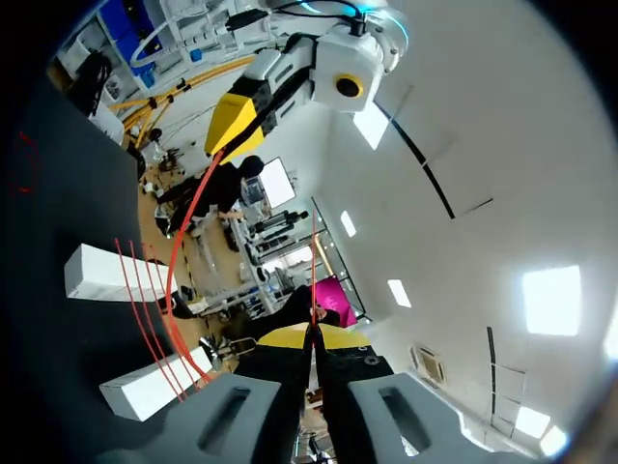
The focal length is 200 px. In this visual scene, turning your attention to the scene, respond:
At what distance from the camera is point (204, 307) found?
1449 mm

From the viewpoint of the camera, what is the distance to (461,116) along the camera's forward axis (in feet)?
3.329

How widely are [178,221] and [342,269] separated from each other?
210.69 inches

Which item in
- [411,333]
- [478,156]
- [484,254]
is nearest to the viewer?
[478,156]

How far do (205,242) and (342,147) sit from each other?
107.44 inches

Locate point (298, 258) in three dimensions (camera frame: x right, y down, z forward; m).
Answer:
(-0.467, 0.673, 6.215)

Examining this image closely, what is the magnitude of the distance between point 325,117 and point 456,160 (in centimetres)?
252.0

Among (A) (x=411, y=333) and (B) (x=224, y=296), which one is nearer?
(B) (x=224, y=296)

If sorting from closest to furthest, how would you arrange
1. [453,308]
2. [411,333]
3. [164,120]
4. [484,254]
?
[484,254]
[164,120]
[453,308]
[411,333]

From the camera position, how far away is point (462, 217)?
1.493m

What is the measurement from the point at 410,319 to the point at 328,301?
2.257m

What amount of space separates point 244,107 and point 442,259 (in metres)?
2.440

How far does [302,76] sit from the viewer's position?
154 mm

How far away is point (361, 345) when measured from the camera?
0.077 meters

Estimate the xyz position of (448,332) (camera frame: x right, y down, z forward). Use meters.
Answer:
(1.918, 1.360, 2.201)

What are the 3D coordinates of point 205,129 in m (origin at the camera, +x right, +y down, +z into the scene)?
(-1.454, -1.435, 2.159)

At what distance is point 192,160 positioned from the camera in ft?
8.435

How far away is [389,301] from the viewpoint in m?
4.143

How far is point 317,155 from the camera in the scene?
4244mm

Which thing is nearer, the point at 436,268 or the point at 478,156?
the point at 478,156

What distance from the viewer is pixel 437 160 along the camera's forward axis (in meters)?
1.507

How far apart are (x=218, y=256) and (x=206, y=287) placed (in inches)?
39.21

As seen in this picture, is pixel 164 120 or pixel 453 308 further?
pixel 453 308
